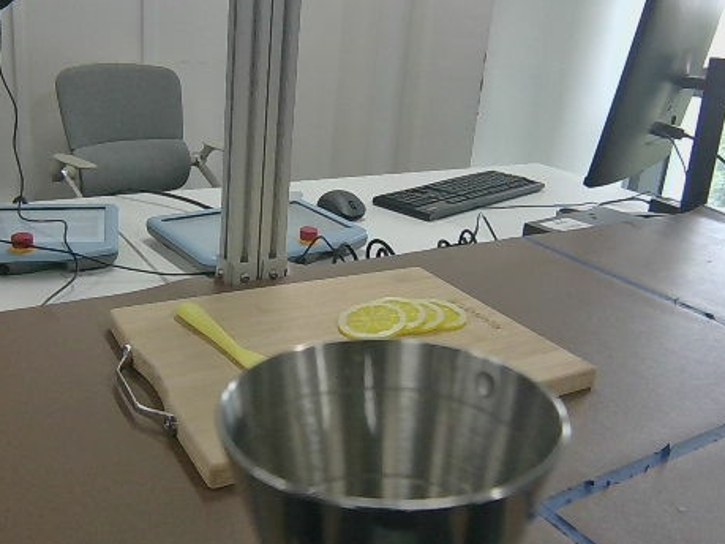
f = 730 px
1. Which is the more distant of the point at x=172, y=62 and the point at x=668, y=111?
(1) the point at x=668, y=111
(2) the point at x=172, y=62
2
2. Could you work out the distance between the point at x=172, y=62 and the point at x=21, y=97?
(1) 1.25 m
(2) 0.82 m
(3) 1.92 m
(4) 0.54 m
4
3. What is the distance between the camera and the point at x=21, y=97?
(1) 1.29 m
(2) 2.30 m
2
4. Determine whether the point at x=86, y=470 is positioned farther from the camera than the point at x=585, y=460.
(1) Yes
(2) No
2
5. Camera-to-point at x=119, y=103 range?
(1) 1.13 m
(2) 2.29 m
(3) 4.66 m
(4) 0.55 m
2
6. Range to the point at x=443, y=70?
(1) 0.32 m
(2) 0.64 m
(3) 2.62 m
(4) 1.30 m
3
